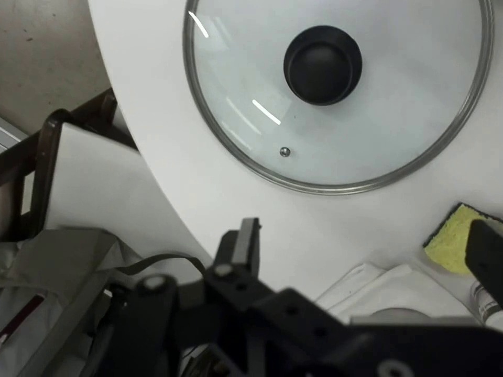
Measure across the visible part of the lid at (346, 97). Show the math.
Real size ≈ 24.7 cm
Edge pixels: (194, 97), (478, 97)
Size in pixels = 478 - 194 = 284 px
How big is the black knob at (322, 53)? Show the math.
Real size ≈ 5.7 cm
Edge pixels: (322, 25), (322, 104)
Size in pixels = 104 - 25 = 79 px
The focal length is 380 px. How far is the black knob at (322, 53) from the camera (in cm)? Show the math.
Depth = focal length * real size / size in pixels = 380 * 5.7 / 79 = 27.4 cm
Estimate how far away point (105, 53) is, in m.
0.360
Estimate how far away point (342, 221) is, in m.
0.396
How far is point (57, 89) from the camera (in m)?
1.244
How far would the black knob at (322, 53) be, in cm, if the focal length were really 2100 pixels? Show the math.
Depth = focal length * real size / size in pixels = 2100 * 5.7 / 79 = 151.5 cm
